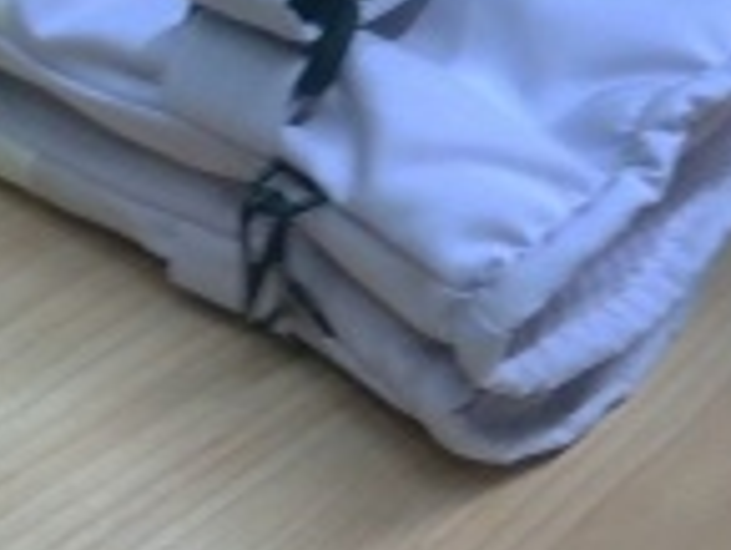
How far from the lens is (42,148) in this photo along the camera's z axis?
0.225 meters

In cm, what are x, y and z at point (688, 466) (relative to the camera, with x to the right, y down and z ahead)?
(5.5, 3.3, 19.0)

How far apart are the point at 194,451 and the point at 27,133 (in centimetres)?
8.5

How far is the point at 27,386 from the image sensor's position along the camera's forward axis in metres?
0.190

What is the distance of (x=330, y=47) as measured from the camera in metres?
0.166

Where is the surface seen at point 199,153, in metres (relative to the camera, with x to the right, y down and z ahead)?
(-0.029, -0.021, 0.192)

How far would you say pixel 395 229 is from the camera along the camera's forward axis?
15.5 cm

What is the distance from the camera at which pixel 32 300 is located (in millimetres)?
211

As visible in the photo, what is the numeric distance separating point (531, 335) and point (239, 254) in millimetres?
59

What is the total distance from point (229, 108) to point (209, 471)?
0.193 ft

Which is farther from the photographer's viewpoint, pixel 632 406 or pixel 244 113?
pixel 632 406

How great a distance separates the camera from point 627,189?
0.516 ft

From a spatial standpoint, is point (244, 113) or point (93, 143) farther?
point (93, 143)

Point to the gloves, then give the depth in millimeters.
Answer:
(345, 73), 167 millimeters

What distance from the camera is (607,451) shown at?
0.191 meters

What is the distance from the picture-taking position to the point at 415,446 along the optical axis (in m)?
0.188

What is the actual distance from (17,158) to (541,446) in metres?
0.124

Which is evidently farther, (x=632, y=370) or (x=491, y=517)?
(x=632, y=370)
